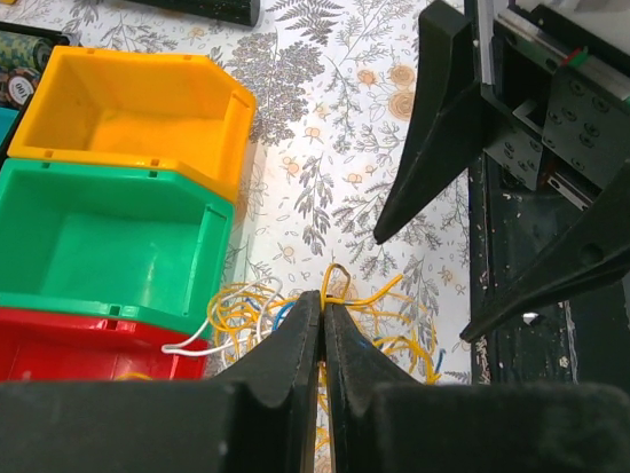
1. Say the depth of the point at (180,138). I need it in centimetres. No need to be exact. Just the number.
47
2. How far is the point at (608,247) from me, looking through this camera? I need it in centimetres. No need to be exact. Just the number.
16
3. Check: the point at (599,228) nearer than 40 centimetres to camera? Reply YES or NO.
YES
